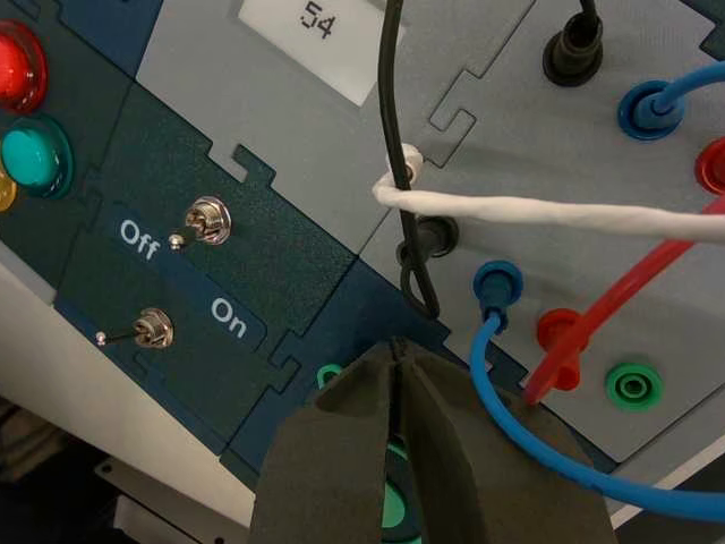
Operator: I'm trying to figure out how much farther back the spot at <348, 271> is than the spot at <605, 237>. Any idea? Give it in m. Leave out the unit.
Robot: 0.029
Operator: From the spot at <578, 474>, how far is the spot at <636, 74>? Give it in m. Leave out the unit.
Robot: 0.095
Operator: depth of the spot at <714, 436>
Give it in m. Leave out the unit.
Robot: 0.129
